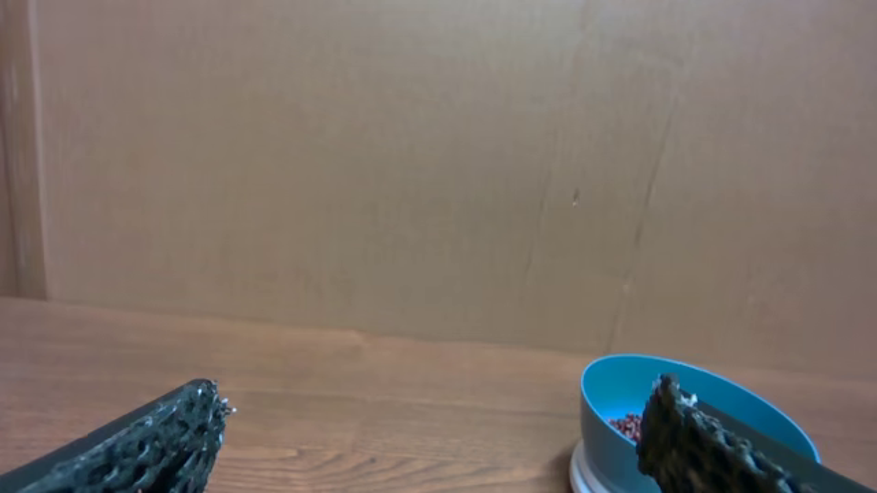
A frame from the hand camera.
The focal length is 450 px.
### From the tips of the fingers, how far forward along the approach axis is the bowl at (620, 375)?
The bowl at (620, 375): 259 millimetres.

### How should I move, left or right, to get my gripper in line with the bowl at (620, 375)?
right

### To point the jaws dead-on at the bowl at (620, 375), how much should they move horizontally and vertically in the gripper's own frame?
Move 174 millimetres to the right and 227 millimetres down.

